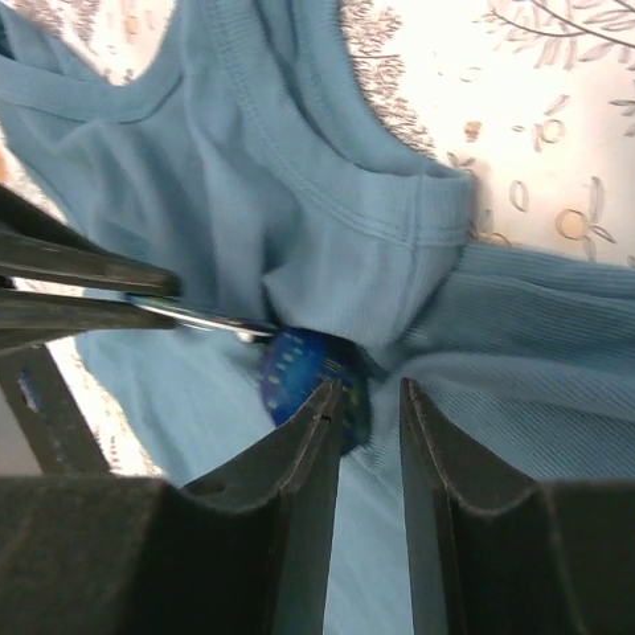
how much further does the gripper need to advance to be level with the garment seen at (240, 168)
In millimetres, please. Roughly 92 millimetres ahead of the tips.
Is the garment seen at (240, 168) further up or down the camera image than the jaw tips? In the camera image, the garment seen at (240, 168) appears further up.
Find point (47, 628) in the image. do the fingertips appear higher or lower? In the image, the fingertips appear higher than point (47, 628).
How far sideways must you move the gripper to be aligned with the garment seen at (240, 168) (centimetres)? Best guess: 5.1 centimetres left.
